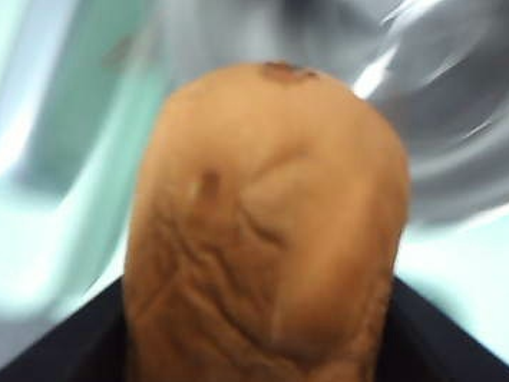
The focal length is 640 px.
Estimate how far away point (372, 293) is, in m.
0.092
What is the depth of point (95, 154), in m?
0.267
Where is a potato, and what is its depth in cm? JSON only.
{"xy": [267, 267], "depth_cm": 8.5}
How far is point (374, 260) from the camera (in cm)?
9.1
